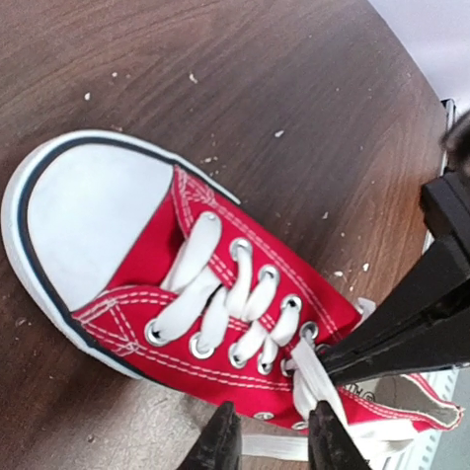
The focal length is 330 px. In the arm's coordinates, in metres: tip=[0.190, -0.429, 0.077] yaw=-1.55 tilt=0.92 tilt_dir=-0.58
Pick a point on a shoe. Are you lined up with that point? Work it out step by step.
Shoe: at (146, 263)
Going straight down, the gripper lands at: (187, 385)
Error right in the picture ≈ -0.035 m
Error up in the picture ≈ 0.048 m
Picture right, in the arm's axes = (cos(yaw), sin(yaw)) = (cos(-1.55), sin(-1.55)) = (0.021, -1.000)
Picture up, in the arm's axes = (-sin(yaw), cos(yaw)) = (1.000, 0.021)
Move = error right · picture right + error up · picture up = -0.035 · (0.021, -1.000) + 0.048 · (1.000, 0.021) = (0.047, 0.036) m
Goal = tip + move = (0.190, -0.429) + (0.047, 0.036) = (0.237, -0.393) m
Distance to move = √(0.047² + 0.036²) = 0.059 m
Lined up (within 0.02 m)? 0.059 ≥ 0.02, so no
